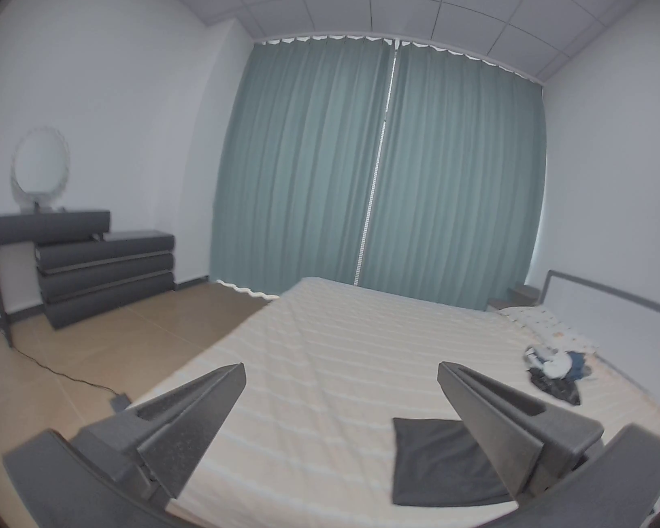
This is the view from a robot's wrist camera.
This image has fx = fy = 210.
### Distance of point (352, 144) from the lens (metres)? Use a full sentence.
The depth of point (352, 144) is 1.728 m.

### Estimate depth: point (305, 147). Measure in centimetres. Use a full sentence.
The depth of point (305, 147) is 181.1 cm.

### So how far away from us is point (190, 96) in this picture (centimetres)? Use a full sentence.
The range from the camera to point (190, 96) is 146.5 cm.

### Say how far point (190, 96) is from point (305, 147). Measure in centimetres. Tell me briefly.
Straight-line distance, point (190, 96) to point (305, 147): 127.4 cm.

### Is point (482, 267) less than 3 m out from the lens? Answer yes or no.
Yes

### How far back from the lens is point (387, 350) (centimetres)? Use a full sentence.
Looking through the camera, point (387, 350) is about 76.8 cm away.

